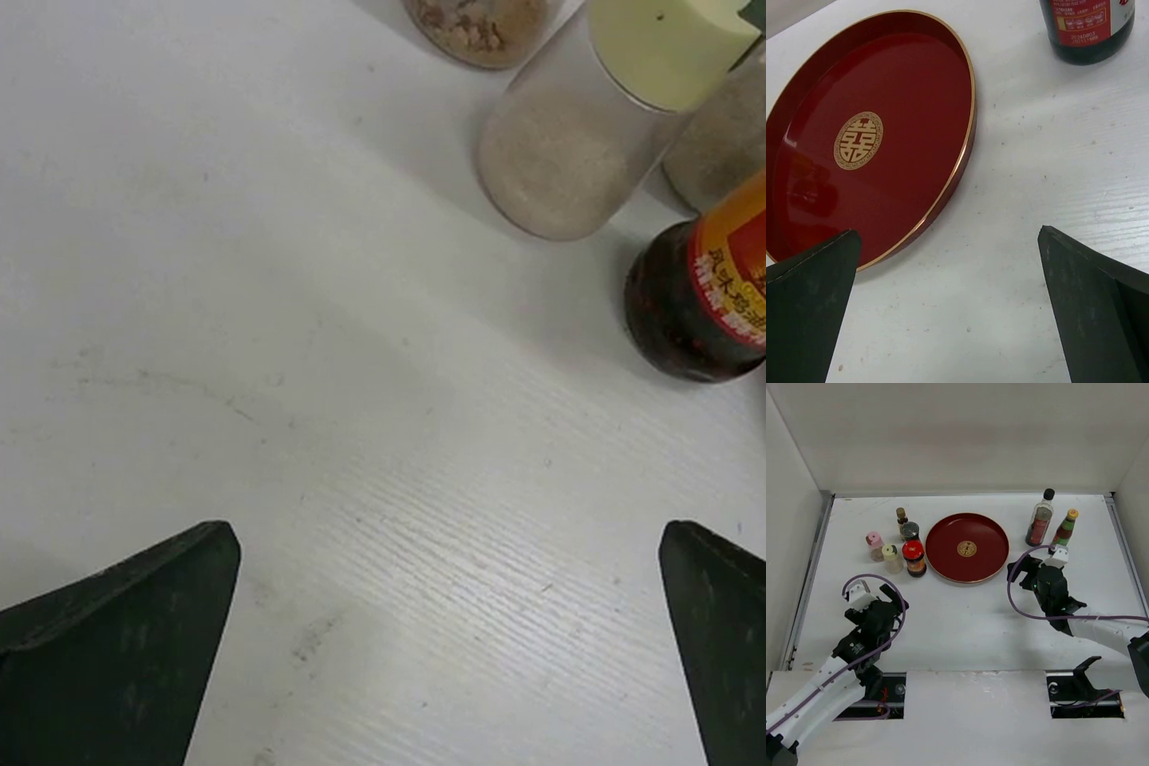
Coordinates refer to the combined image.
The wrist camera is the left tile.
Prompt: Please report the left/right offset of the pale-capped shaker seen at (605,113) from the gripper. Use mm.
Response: 48 mm right

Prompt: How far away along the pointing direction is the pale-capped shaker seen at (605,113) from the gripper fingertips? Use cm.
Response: 15 cm

